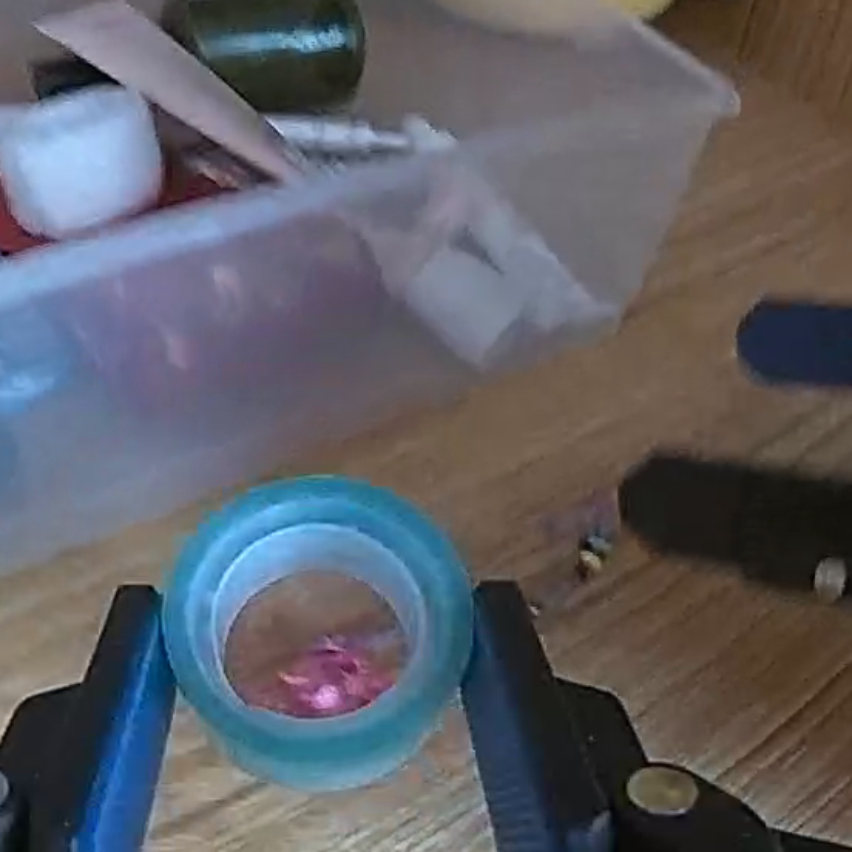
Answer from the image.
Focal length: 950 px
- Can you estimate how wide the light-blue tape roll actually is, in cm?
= 3.8
